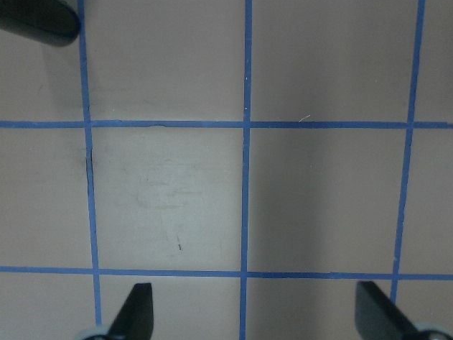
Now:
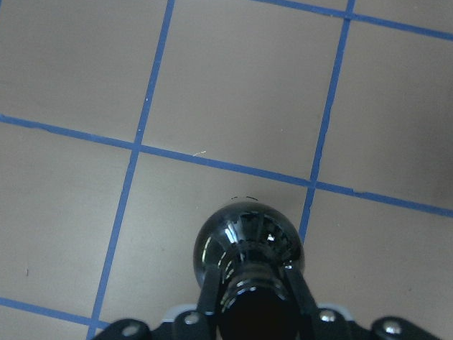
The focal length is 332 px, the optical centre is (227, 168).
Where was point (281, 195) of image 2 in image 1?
[383, 140]
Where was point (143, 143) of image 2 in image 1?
[251, 119]
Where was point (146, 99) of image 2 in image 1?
[246, 78]
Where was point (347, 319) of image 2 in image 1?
on the gripper
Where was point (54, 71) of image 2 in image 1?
[155, 70]
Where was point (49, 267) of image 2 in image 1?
[195, 238]
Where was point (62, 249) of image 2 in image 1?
[203, 222]
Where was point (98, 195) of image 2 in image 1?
[223, 173]
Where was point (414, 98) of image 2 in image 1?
out of view
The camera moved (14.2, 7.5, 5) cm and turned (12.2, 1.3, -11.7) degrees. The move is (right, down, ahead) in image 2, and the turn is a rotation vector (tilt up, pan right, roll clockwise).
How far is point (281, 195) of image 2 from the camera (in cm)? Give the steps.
Same point in image 1: (383, 140)
Lens distortion: small
Corrected for the turn = (383, 140) rotated by (-12.2, -1.3, 11.7) degrees = (371, 242)
Shift in x = 371 − 281 = 90 px
Pixels from centre = 371 − 227 = 144 px
Depth = (focal length × move right − pixels from centre × move ahead) / shift = (332 × 14.2 − 144 × 5) / 90 = (4714.4 − 720) / 90 = 3994.4 / 90 = 44.4 cm
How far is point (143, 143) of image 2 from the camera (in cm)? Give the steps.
Same point in image 1: (251, 119)
Lens distortion: small
Corrected for the turn = (251, 119) rotated by (-12.2, -1.3, 11.7) degrees = (245, 195)
Shift in x = 245 − 143 = 102 px
Pixels from centre = 245 − 227 = 18 px
Depth = (focal length × move right − pixels from centre × move ahead) / shift = (332 × 14.2 − 18 × 5) / 102 = (4714.4 − 90) / 102 = 4624.4 / 102 = 45.3 cm
